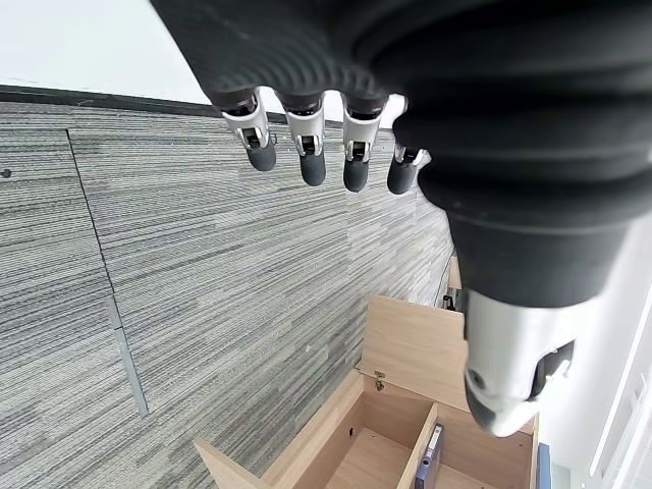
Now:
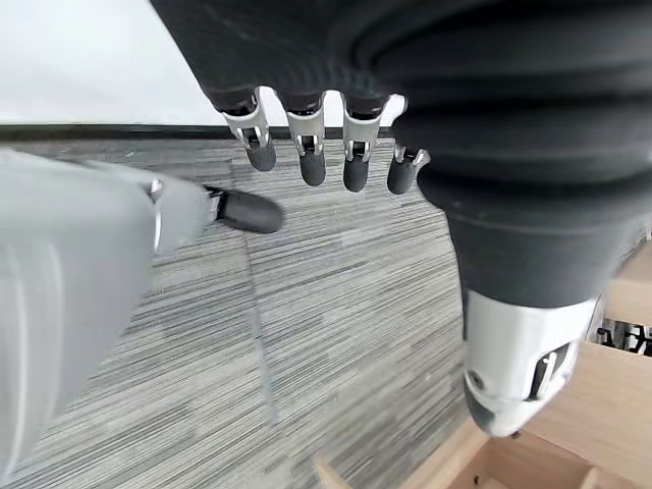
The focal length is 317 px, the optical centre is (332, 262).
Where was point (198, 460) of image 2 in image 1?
[52, 466]
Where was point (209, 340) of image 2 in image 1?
[54, 336]
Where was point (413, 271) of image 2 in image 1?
[291, 253]
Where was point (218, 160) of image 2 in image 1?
[50, 128]
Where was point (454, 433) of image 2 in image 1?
[333, 394]
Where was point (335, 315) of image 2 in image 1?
[211, 299]
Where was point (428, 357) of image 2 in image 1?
[307, 330]
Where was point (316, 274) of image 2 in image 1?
[187, 257]
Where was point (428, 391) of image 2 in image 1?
[308, 361]
